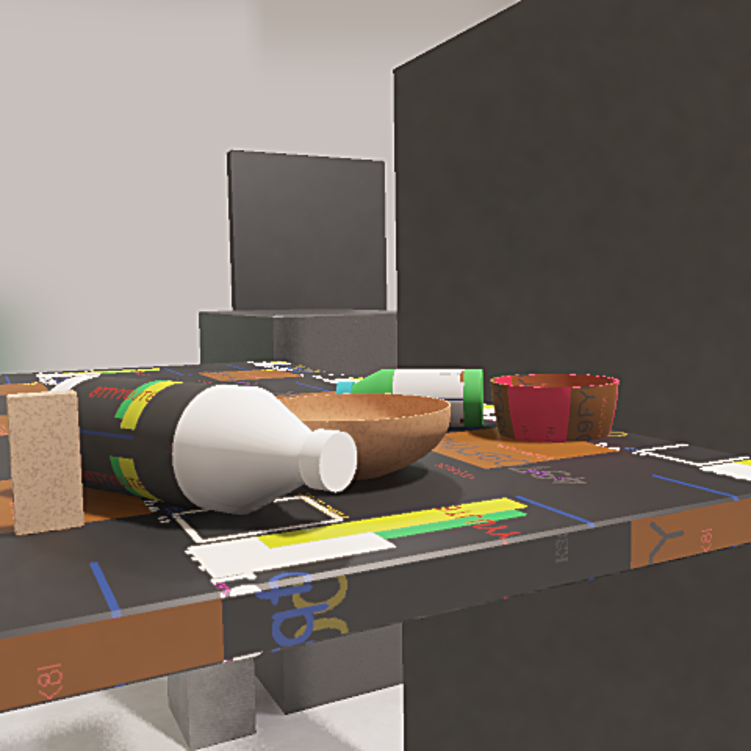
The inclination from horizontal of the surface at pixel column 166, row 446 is 81°.
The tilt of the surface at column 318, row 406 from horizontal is 83°.
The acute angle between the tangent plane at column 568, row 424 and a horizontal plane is 79°.
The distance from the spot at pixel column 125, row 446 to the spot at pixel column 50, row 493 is 4.6 centimeters.
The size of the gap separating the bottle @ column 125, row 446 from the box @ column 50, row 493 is 2.5 centimeters.
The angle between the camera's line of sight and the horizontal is 6°.
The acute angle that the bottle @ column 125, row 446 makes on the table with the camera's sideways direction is 36°.
